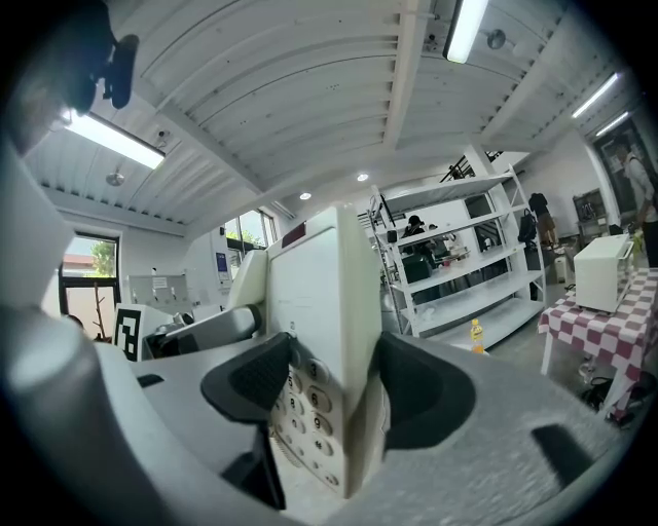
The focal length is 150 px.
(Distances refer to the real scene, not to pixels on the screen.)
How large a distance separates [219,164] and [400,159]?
2.353 metres

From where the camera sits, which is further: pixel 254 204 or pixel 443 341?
pixel 254 204

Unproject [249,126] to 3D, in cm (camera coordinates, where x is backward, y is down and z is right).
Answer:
(-117.7, -132.7, -81.9)

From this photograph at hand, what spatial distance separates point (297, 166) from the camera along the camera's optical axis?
6.667 feet

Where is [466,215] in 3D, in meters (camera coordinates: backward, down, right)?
(-3.200, -1.116, 3.545)

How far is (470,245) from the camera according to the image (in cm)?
336.4

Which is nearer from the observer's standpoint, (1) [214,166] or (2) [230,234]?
(1) [214,166]

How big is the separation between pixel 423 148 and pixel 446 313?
2.179m

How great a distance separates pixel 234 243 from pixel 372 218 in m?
4.238

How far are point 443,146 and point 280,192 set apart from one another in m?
2.559

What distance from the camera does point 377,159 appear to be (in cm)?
187.4

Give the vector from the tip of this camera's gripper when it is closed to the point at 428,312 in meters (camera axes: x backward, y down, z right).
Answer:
(-1.232, 0.492, 0.975)

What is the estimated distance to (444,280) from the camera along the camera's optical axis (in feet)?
3.883

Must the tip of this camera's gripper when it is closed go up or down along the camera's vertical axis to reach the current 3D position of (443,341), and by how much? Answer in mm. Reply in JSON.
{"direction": "down", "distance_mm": 943}

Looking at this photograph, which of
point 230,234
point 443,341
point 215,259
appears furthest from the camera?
point 230,234

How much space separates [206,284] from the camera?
2738 millimetres

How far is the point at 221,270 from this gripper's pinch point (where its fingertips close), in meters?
4.112

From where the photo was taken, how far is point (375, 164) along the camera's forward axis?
197.8cm

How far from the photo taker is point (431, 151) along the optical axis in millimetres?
1794

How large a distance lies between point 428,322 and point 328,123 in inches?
89.97

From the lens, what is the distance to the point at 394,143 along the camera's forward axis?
1686 mm

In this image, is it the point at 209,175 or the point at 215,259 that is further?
the point at 215,259

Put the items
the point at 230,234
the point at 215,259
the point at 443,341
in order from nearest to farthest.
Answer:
the point at 443,341, the point at 215,259, the point at 230,234

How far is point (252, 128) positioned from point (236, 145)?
280 millimetres

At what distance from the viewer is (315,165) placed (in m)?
1.985

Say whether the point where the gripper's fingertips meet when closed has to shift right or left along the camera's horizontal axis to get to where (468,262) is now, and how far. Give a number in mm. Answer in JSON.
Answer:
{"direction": "right", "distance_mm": 1553}

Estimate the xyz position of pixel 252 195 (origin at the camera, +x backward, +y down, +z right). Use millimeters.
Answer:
(-2125, -951, -1190)
